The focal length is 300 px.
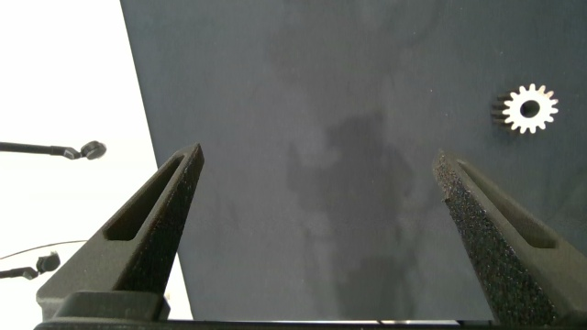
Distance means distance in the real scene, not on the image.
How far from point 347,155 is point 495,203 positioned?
0.758ft

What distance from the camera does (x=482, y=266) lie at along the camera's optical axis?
0.299ft

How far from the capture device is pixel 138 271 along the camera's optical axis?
72 mm

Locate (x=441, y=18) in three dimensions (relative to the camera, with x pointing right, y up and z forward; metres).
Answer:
(0.143, 0.141, 0.284)

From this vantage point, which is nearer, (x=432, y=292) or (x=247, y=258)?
(x=432, y=292)

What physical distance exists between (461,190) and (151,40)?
1.196 ft

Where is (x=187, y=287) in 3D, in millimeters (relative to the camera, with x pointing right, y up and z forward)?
(-141, -164, 396)

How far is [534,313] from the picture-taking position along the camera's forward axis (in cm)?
7.0

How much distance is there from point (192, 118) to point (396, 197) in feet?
0.822

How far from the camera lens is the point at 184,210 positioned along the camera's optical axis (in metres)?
0.103

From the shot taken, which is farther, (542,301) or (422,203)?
(422,203)

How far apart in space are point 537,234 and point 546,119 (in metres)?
0.240

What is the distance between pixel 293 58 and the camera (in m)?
0.318

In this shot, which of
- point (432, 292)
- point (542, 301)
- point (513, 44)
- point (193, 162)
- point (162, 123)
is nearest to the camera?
point (542, 301)

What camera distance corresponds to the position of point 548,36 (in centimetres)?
26.9

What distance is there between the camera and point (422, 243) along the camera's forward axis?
0.324m

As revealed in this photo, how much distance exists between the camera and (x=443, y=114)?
0.976 feet
